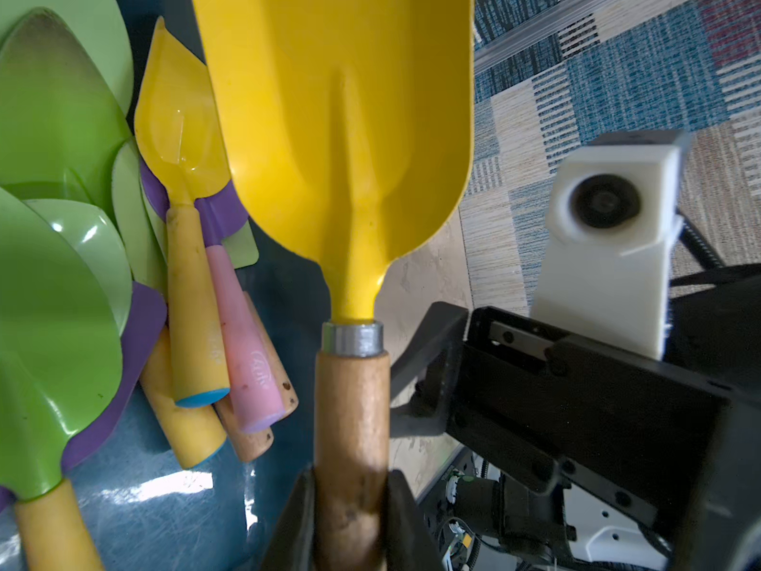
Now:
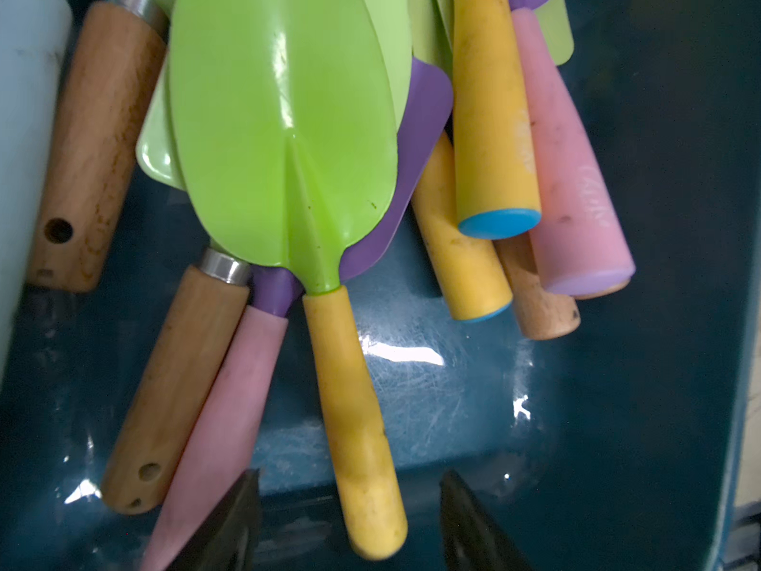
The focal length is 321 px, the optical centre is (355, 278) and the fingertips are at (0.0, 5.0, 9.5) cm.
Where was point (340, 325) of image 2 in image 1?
[59, 522]
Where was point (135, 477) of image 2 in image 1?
out of view
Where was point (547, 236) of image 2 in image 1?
[237, 396]
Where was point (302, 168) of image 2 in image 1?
[16, 384]
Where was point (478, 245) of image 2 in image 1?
[195, 409]
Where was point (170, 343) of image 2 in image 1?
out of view
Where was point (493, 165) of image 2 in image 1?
[195, 362]
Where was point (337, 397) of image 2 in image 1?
out of view
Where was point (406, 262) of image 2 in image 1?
[139, 427]
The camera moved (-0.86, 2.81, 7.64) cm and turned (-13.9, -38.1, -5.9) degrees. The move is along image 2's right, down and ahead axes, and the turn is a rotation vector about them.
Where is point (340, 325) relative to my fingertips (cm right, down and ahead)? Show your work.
In image 1: (59, 522)
Lens distortion: small, but non-square pixels can throw off triangulation
Estimated depth ≈ 12.1 cm
Right of the camera = (x − centre x) × depth ÷ focal length = (340 − 355) × 12.1 ÷ 321 = -0.6 cm
Down from the camera = (y − centre y) × depth ÷ focal length = (325 − 278) × 12.1 ÷ 321 = 1.8 cm
From the fingertips = (right, down, depth) − fingertips = (-0.6, 1.8, 12.1) − (0.0, 5.0, 9.5) = (-0.6, -3.2, 2.6) cm
Would closing now pinch that exact spot? no
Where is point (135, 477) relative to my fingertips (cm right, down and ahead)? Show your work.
In image 1: out of view, so can't triangulate
Estimated depth ≈ 10.9 cm
Right of the camera ≈ -7.5 cm
Down from the camera ≈ 6.4 cm
From the fingertips = (right, down, depth) − fingertips = (-7.5, 6.4, 10.9) − (0.0, 5.0, 9.5) = (-7.5, 1.4, 1.4) cm
Would closing now pinch that exact spot? no
